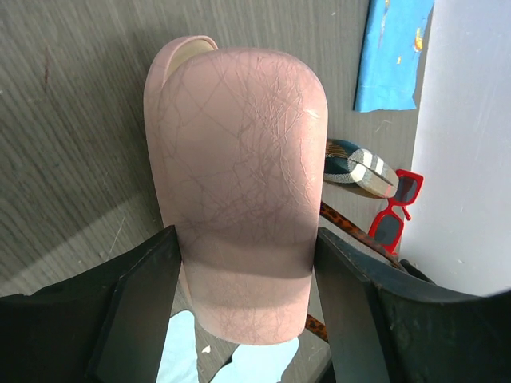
| the pink case depth (from camera) | 0.12 m |
| true width of the pink case | 0.07 m |
